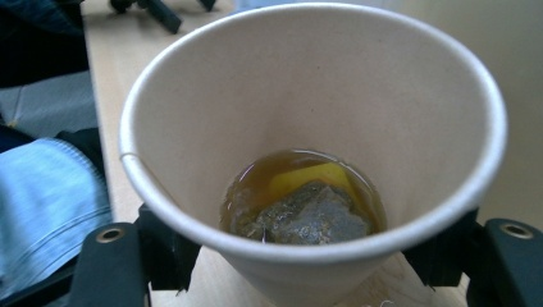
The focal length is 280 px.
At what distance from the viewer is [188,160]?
90mm

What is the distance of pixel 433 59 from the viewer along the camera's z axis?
7.5 centimetres

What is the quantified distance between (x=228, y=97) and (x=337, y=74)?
0.132 ft

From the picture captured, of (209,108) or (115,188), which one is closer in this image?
(209,108)

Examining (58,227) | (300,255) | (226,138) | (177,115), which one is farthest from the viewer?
(58,227)

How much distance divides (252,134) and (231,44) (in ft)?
0.147

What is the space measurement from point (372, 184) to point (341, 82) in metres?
0.048

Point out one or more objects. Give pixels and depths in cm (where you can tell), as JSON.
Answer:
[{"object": "soaked tea bag", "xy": [307, 216]}, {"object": "paper cup", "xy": [211, 115], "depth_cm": 9.7}]

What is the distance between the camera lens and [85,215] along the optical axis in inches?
8.44

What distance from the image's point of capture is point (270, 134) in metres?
0.131

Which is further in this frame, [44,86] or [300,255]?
[44,86]

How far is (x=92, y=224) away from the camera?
0.210 metres

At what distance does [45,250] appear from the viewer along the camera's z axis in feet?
0.609

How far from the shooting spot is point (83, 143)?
28.6 cm

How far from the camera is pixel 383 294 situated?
0.124m

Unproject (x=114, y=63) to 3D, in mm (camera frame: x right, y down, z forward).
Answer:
(-165, -95, 291)

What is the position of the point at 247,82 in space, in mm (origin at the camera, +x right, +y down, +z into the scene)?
(-9, -26, 102)

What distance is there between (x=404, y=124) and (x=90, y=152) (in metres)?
0.291
